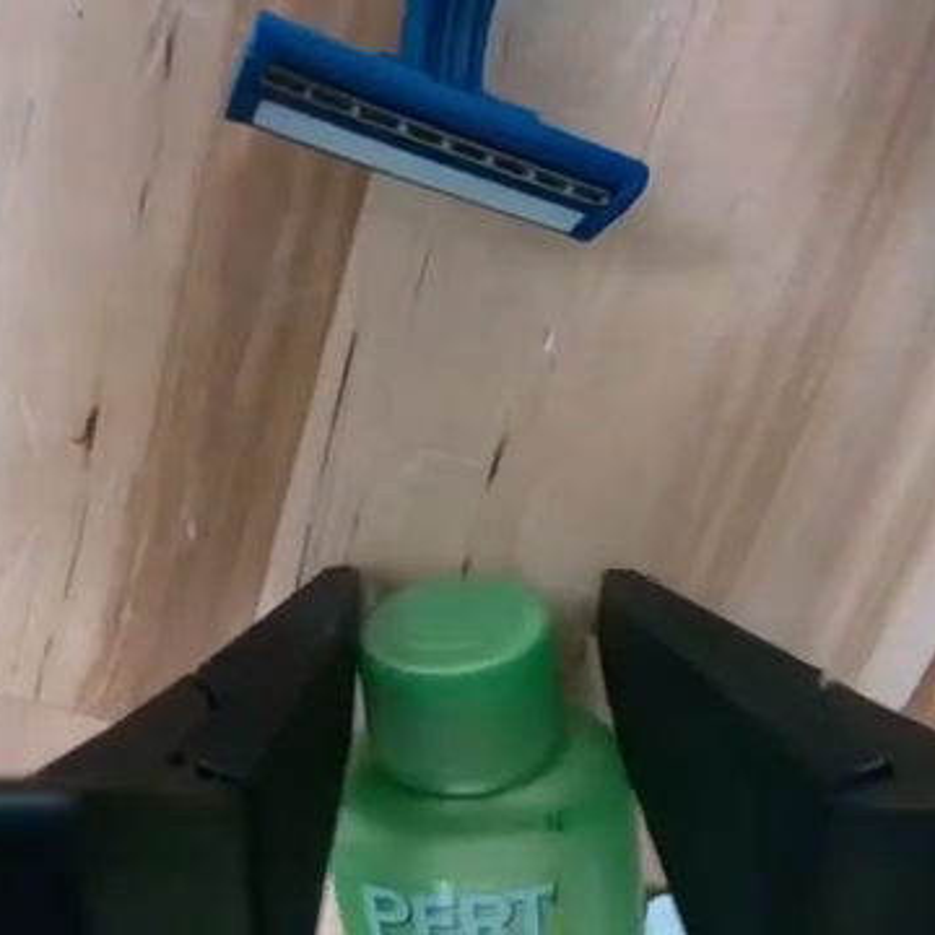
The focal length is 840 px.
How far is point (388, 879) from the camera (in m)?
0.084
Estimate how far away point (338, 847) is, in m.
0.087
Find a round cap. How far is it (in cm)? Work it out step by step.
Position in the image: (463, 692)
Edge pixels: (453, 580), (471, 792)
Size in pixels = sqrt((471 - 453)^2 + (792 - 580)^2) = 213 px
True size: about 2.3 cm
Depth = focal length * true size / size in pixels = 840 * 2.3 / 213 = 9.1 cm
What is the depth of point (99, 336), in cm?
9.0
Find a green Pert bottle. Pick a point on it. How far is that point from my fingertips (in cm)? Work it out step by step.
Where the fingertips would meet: pixel (482, 621), depth: about 11.0 cm
Green Pert bottle: pixel (486, 845), depth: about 8.2 cm
Ahead = object depth - fingertip depth = 8.2 - 11.0 = -2.8 cm
Right of the fingertips: about -0.2 cm
Down from the fingertips: about 1.7 cm
Straight-line distance = sqrt(ahead^2 + right^2 + down^2) = sqrt((-2.8)^2 + (-0.2)^2 + 1.7^2) = 3.3 cm
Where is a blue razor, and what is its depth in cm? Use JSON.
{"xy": [401, 115], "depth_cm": 7.4}
